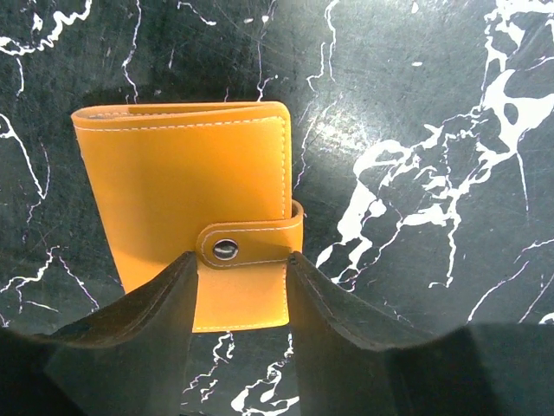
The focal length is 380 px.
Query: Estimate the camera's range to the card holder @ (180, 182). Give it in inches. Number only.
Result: 5.1
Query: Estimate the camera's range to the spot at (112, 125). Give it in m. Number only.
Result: 0.117
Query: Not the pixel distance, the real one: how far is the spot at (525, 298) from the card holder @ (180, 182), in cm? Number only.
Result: 18.5
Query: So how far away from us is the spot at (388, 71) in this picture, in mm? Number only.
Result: 134
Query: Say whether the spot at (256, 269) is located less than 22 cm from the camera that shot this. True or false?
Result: True.
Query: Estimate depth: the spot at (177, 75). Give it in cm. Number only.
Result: 12.9
